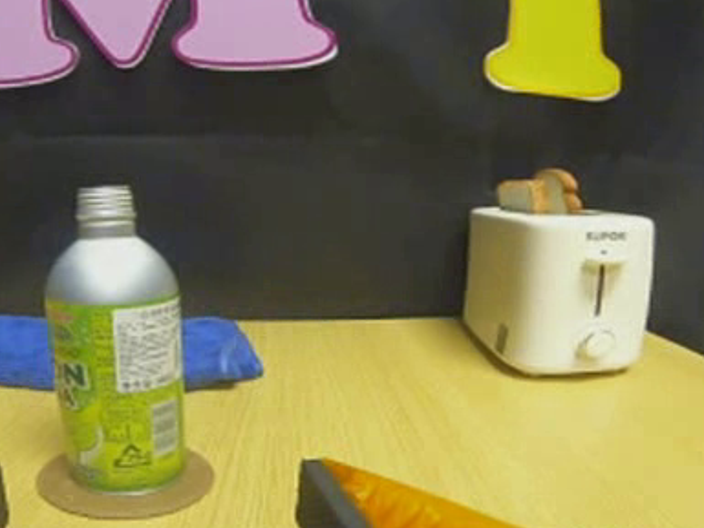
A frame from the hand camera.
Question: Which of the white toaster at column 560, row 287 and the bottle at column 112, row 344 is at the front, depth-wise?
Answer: The bottle.

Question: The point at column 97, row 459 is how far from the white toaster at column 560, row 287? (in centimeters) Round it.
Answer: Roughly 39 centimeters.

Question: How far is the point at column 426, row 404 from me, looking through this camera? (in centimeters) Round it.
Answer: Roughly 44 centimeters.

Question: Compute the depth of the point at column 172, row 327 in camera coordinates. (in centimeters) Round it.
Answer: Roughly 28 centimeters.

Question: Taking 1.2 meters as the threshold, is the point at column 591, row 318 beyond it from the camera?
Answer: No.

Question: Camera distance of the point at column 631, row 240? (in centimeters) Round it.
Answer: Roughly 49 centimeters.

